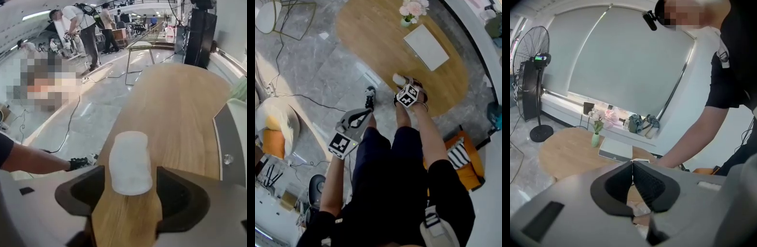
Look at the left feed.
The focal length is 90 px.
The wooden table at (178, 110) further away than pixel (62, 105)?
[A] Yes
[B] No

[B] No

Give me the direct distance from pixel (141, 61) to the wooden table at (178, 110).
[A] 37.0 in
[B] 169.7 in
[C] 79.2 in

[C] 79.2 in

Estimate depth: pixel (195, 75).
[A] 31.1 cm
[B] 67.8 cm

[A] 31.1 cm

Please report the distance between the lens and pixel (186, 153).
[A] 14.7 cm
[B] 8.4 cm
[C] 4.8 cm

[A] 14.7 cm

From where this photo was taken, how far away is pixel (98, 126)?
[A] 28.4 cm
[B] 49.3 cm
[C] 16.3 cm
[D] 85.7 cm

[D] 85.7 cm

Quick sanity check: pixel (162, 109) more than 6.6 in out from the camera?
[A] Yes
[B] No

[A] Yes

